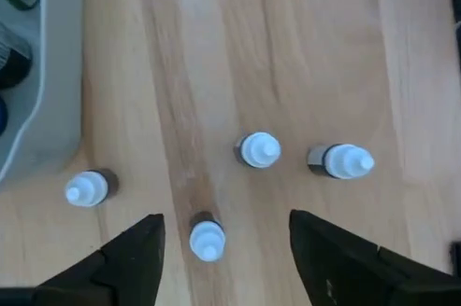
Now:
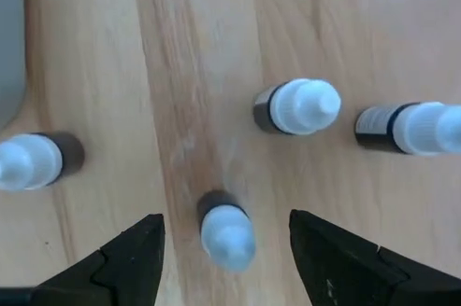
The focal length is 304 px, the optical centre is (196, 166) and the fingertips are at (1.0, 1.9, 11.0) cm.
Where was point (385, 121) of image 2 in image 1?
[321, 156]
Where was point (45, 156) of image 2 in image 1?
[99, 184]
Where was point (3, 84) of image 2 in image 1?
[66, 139]
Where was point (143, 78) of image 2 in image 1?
[158, 130]
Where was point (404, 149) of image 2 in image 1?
[333, 175]
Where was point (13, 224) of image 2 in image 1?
[69, 233]
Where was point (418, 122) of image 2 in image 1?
[336, 158]
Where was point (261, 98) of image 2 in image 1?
[237, 144]
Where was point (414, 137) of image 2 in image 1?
[335, 167]
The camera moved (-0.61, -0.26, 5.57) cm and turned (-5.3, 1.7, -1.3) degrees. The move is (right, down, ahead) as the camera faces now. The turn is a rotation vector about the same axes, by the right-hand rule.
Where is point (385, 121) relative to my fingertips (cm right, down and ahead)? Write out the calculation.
Same point in image 1: (321, 156)
Lens distortion: small
Corrected for the turn = (321, 156) rotated by (5.3, -1.7, 1.3) degrees = (312, 131)
Shift in x = 312 - 385 = -73 px
Pixels from centre = 312 - 196 = 116 px
Depth = (focal length * move right - pixels from centre * move ahead) / shift = (304 * (-0.61) - 116 * 5.57) / (-73) = (-185.44 - 646.12) / (-73) = -831.56 / (-73) = 11.4 cm
Right of the camera = (x - centre x) * depth / focal length = (385 - 196) * 11.4 / 304 = 7.1 cm
Down from the camera = (y - centre y) * depth / focal length = (121 - 166) * 11.4 / 304 = -1.7 cm
From the fingertips = (right, down, depth) - fingertips = (7.1, -1.7, 11.4) - (1.0, 1.9, 11.0) = (6.1, -3.6, 0.4) cm
Between the fingers? no
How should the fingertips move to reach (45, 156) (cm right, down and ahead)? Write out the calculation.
Same point in image 1: (99, 184)
Lens distortion: small
Corrected for the turn = (99, 184) rotated by (5.3, -1.7, 1.3) degrees = (89, 154)
Shift in x = 89 - 45 = 44 px
Pixels from centre = 89 - 196 = -107 px
Depth = (focal length * move right - pixels from centre * move ahead) / shift = (304 * (-0.61) - (-107) * 5.57) / 44 = (-185.44 - (-595.99)) / 44 = 410.55 / 44 = 9.3 cm
Right of the camera = (x - centre x) * depth / focal length = (45 - 196) * 9.3 / 304 = -4.6 cm
Down from the camera = (y - centre y) * depth / focal length = (156 - 166) * 9.3 / 304 = -0.3 cm
From the fingertips = (right, down, depth) - fingertips = (-4.6, -0.3, 9.3) - (1.0, 1.9, 11.0) = (-5.6, -2.2, -1.7) cm
Between the fingers? no
